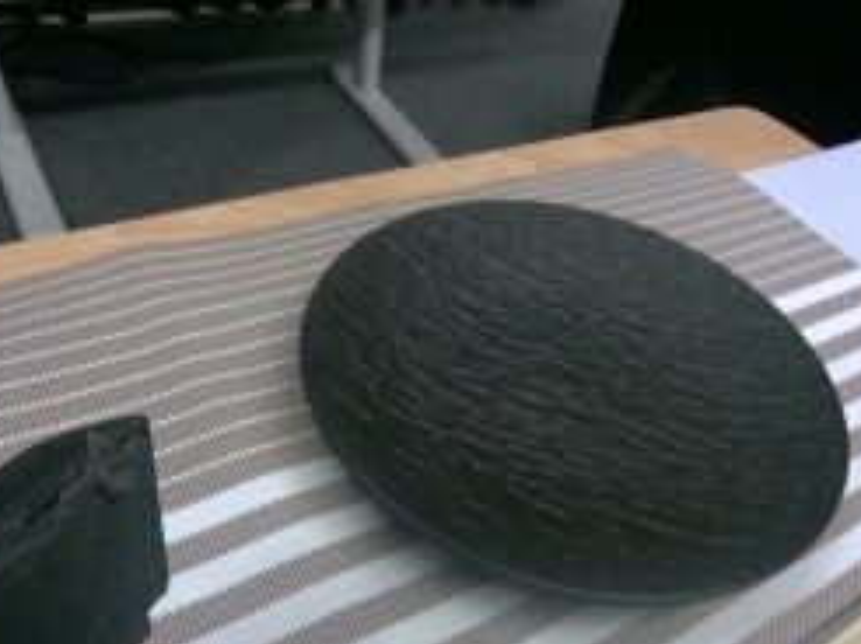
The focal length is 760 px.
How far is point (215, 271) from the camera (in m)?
0.330
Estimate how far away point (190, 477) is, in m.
0.253
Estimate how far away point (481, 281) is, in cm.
32.7
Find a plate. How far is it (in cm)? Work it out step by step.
Pixel: (575, 379)
Opposite edges: (310, 306), (838, 494)
Apparent span = sqrt((838 - 310)**2 + (494 - 306)**2) = 560 px
Real span ~ 20.1 cm
Distance from the camera = focal length * real span / apparent span = 760 * 20.1 / 560 = 27.3 cm
